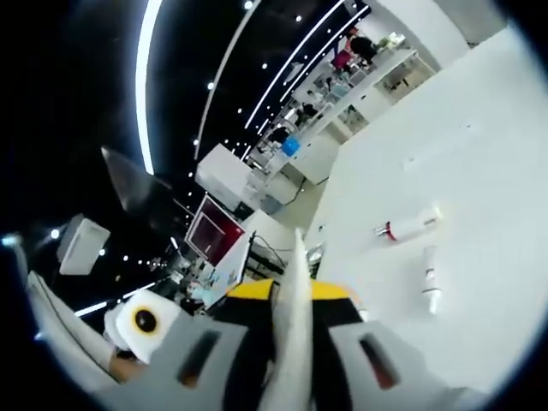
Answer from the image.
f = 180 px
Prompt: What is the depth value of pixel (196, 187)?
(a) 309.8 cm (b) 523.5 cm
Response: b

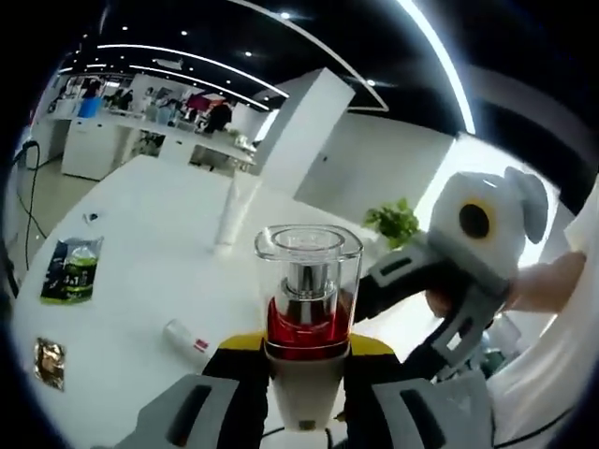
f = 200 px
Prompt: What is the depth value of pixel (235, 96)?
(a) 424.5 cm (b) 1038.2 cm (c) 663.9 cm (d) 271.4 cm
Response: a

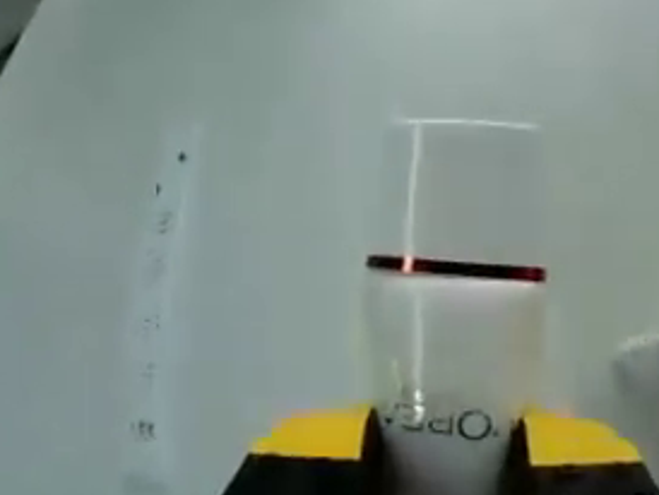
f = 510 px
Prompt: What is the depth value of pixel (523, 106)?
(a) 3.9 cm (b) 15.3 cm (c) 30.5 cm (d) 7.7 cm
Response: c

